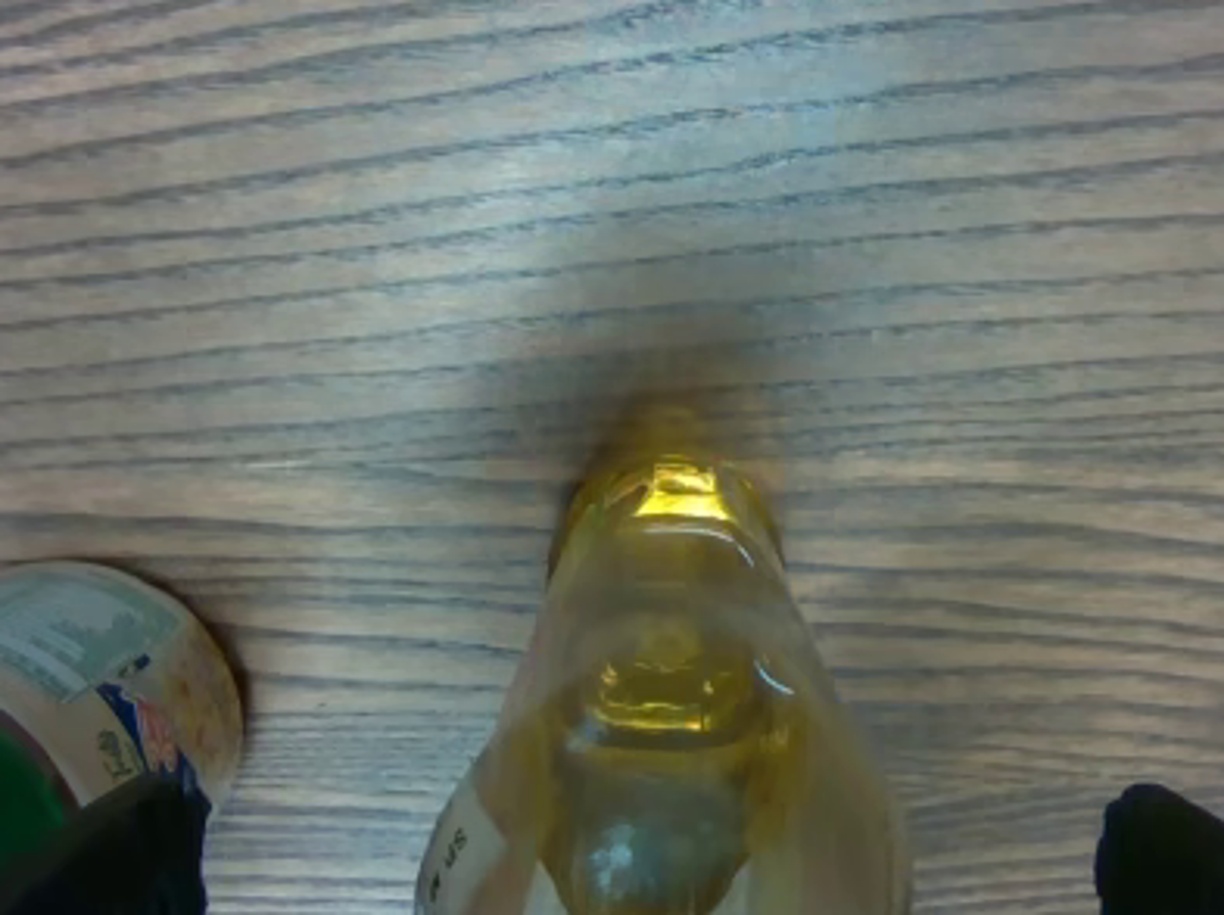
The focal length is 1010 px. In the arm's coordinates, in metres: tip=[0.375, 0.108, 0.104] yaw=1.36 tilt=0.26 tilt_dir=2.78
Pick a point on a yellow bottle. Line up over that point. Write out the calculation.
Yellow bottle: at (671, 748)
Going straight down, the gripper lands at: (656, 543)
Gap right in the image: about 0.000 m
Gap up in the image: about 0.013 m, ignoring height (the point only appears below the landing spot because of the viewpoint)
Image right, in the arm's axes = (cos(yaw), sin(yaw)) = (cos(1.36), sin(1.36)) = (0.209, 0.978)
Image up, in the arm's axes = (-sin(yaw), cos(yaw)) = (-0.978, 0.209)
Move = gap right * image right + gap up * image up = 0.000 * (0.209, 0.978) + 0.013 * (-0.978, 0.209) = (-0.013, 0.003) m
Target = tip + move = (0.375, 0.108) + (-0.013, 0.003) = (0.362, 0.111) m
Length of the move = sqrt((-0.013)^2 + 0.003^2) = 0.013 m
Lined up to begin with (within 0.02 m)? 0.013 < 0.02, so yes
